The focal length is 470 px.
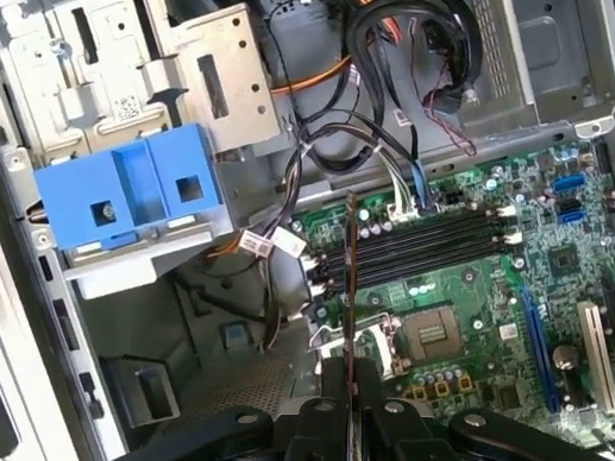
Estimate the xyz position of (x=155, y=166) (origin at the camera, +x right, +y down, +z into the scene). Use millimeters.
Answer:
(-68, -28, 211)

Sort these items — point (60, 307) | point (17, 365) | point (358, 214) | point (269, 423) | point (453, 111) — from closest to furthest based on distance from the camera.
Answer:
point (269, 423) → point (60, 307) → point (453, 111) → point (358, 214) → point (17, 365)

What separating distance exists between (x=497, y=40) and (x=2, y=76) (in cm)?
24.1

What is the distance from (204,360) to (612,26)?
34.8cm

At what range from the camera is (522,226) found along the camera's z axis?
35.0 cm

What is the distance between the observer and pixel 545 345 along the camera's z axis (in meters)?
0.36

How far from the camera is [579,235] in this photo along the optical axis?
1.144ft

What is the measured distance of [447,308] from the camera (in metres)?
0.36

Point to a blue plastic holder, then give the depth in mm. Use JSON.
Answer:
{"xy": [130, 201], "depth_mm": 218}

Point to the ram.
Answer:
(350, 283)

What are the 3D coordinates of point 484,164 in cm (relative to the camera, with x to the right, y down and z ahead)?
(13.2, -4.9, 34.8)

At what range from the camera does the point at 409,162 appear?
31.6 cm

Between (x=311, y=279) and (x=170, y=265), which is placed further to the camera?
(x=311, y=279)

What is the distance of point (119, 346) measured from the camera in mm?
270

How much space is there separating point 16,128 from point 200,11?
0.11 m

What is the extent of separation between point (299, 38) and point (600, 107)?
0.714ft

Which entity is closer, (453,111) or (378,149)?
(378,149)

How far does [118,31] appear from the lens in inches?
8.41

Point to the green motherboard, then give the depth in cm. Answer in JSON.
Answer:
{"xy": [552, 283], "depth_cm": 35.6}

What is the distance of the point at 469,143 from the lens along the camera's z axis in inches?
13.97
